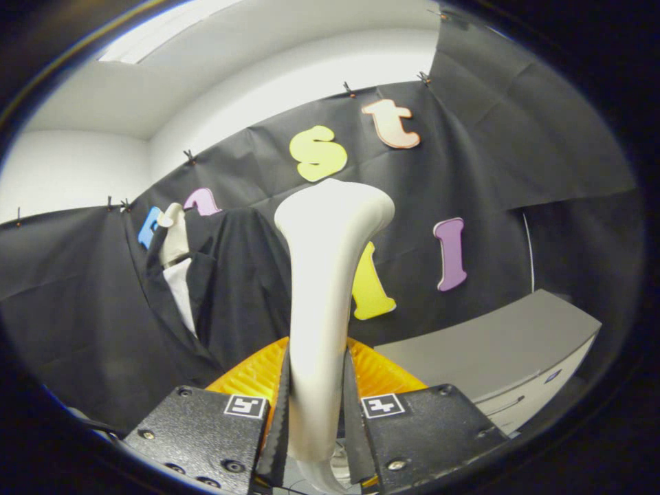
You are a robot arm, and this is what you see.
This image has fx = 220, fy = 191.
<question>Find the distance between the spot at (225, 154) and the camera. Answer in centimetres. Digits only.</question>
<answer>83.1</answer>
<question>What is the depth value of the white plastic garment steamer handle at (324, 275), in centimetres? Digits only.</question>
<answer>12.2</answer>
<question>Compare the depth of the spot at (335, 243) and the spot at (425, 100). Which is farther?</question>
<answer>spot at (425, 100)</answer>
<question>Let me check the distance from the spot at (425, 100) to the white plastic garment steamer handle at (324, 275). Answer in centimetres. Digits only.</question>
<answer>96.4</answer>
